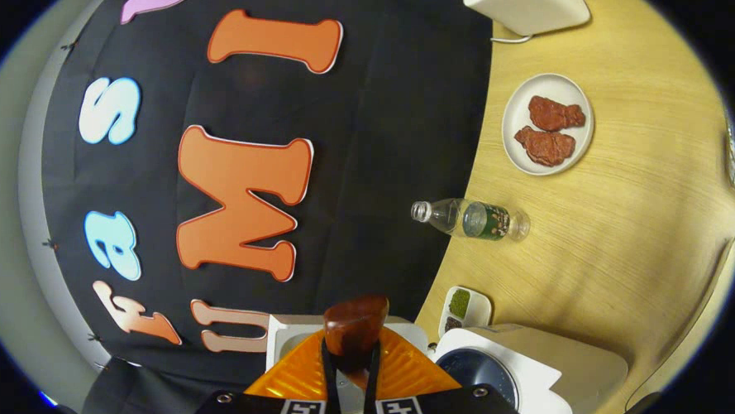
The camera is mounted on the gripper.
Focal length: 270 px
Query: Compute the depth of point x=390, y=21 in camera coordinates.
Result: 18.6 inches.
Query: Check: point x=509, y=122 nearer than 10 inches to camera? True or false?
Result: False.
Query: Calculate the distance from point x=197, y=37 to point x=509, y=122.
Result: 28.0 inches.
